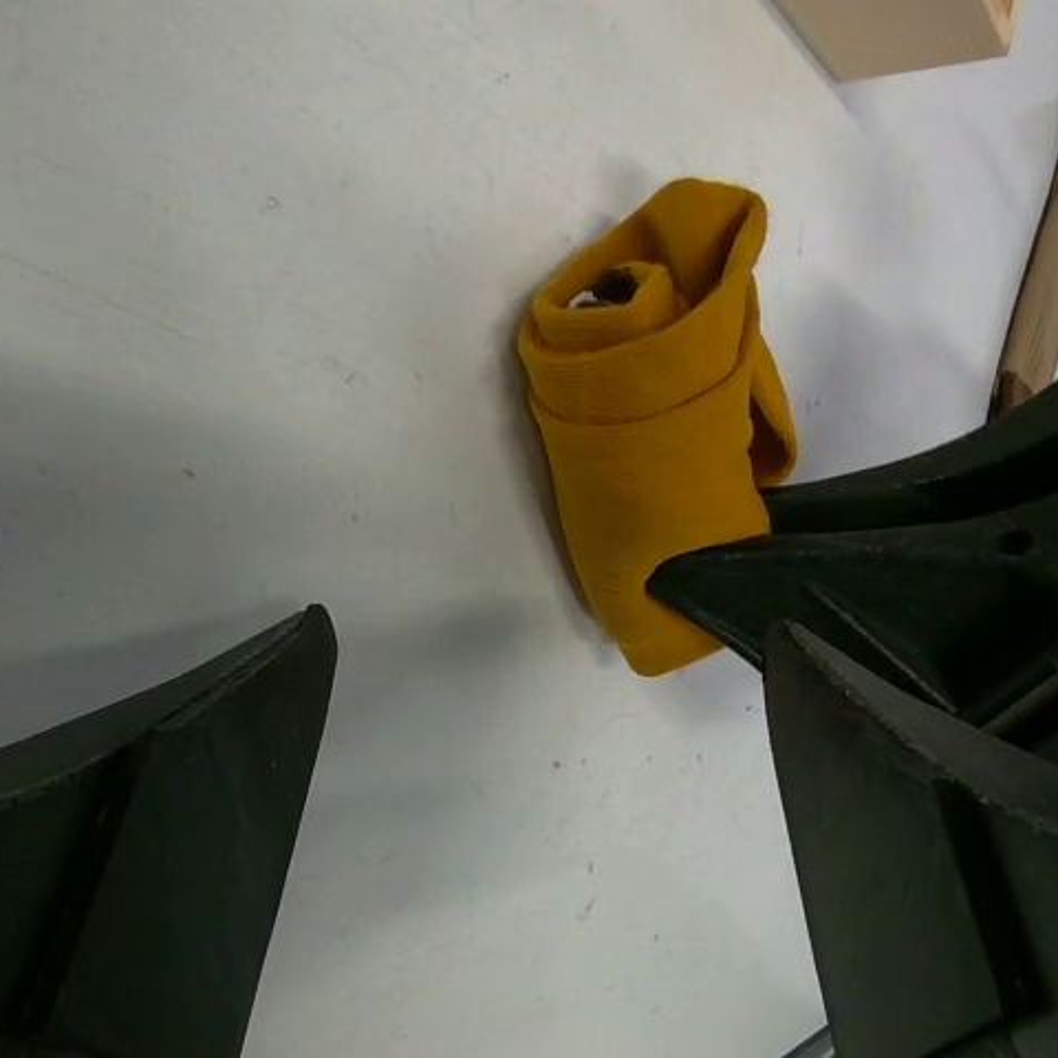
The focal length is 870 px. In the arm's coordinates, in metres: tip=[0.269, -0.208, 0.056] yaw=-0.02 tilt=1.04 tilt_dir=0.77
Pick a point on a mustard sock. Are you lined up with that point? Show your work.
Mustard sock: at (660, 406)
Where the gripper would land, going straight down: (378, 586)
Error right in the image ~ 0.042 m
Error up in the image ~ 0.037 m
Image right, in the arm's axes = (cos(yaw), sin(yaw)) = (cos(-0.02), sin(-0.02)) = (1.000, -0.020)
Image up, in the arm's axes = (-sin(yaw), cos(yaw)) = (0.020, 1.000)
Move = error right * image right + error up * image up = 0.042 * (1.000, -0.020) + 0.037 * (0.020, 1.000) = (0.043, 0.036) m
New position = tip + move = (0.269, -0.208) + (0.043, 0.036) = (0.312, -0.172) m
Distance to move = sqrt(0.043**2 + 0.036**2) = 0.056 m
Lined up (within 0.02 m)? 0.056 >= 0.02, so no
